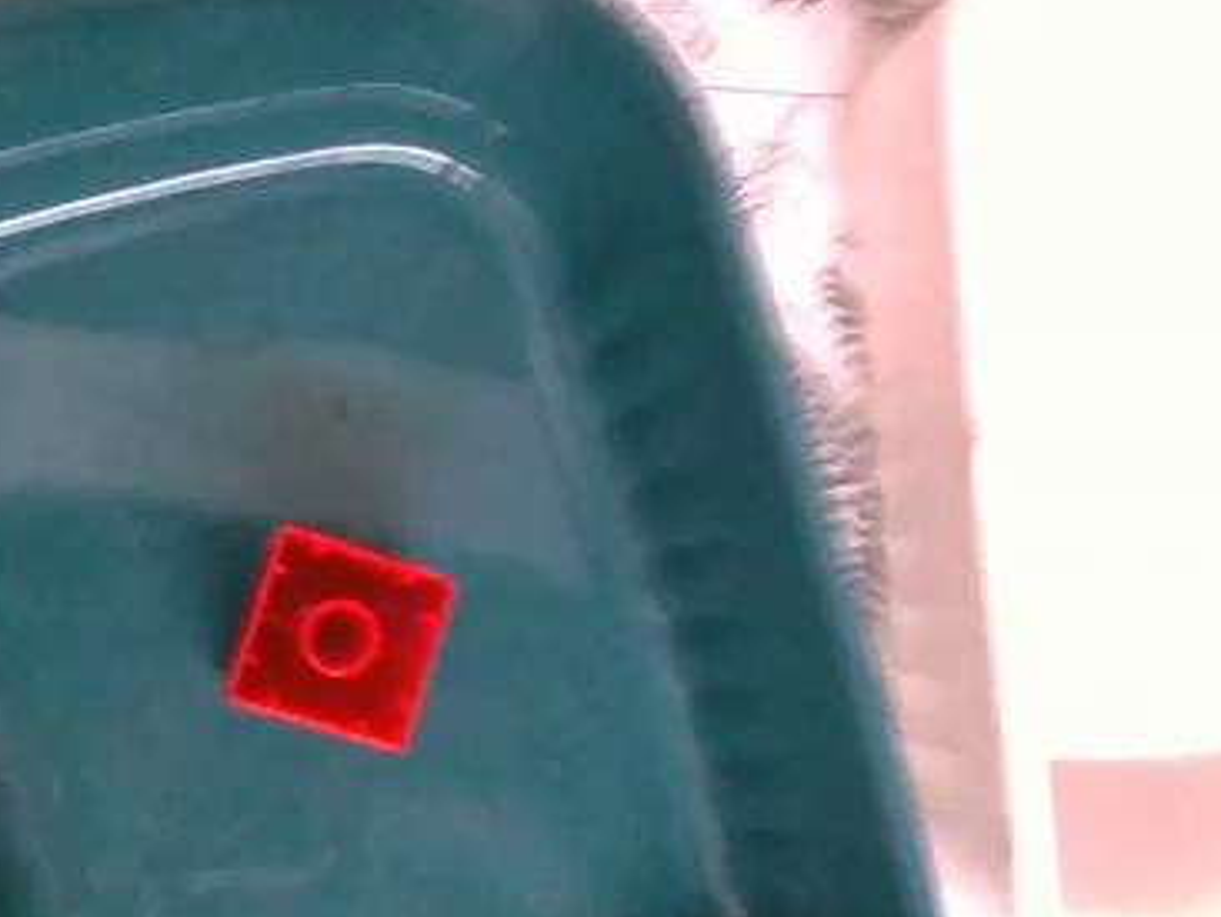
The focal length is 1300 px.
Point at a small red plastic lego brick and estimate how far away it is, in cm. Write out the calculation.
Pixel: (341, 638)
Edge pixels: (252, 611), (431, 666)
Span in pixels = √((431 − 252)² + (666 − 611)²) = 187 px
True span ≈ 3.2 cm
Depth = focal length × true span ÷ span in pixels = 1300 × 3.2 ÷ 187 = 22.2 cm
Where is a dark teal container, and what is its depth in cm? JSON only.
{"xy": [105, 275], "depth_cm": 25.3}
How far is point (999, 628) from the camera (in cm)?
23.9
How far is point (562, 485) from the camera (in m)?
0.279
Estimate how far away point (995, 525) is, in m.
0.239
